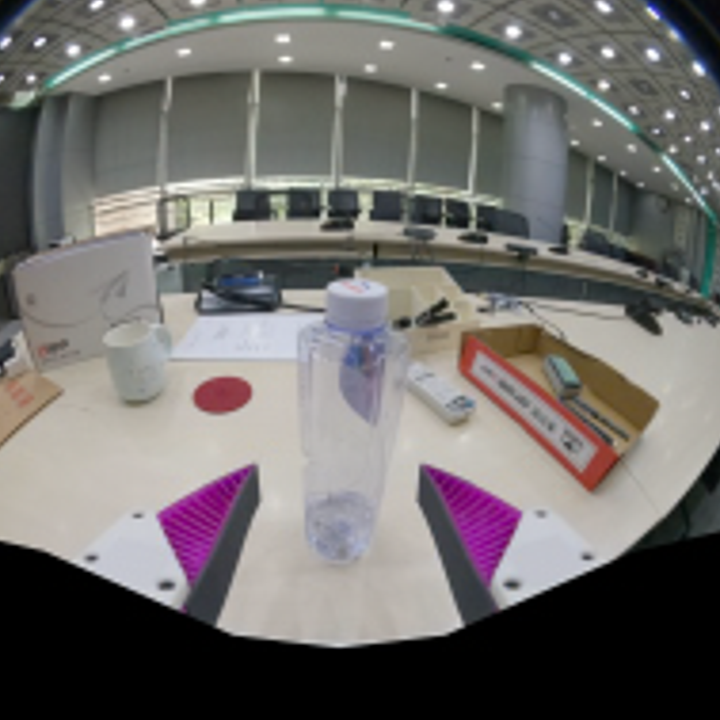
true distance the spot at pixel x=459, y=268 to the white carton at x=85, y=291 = 3418 millimeters
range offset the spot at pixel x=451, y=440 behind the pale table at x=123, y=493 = 141 millimeters
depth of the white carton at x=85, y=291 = 438 millimeters
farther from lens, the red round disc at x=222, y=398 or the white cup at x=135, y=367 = The red round disc
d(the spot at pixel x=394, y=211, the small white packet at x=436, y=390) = 5153 millimeters
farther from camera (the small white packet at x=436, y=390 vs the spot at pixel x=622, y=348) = The spot at pixel x=622, y=348
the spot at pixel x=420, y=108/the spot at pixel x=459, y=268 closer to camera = The spot at pixel x=459, y=268
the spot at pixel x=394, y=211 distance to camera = 4988 millimeters
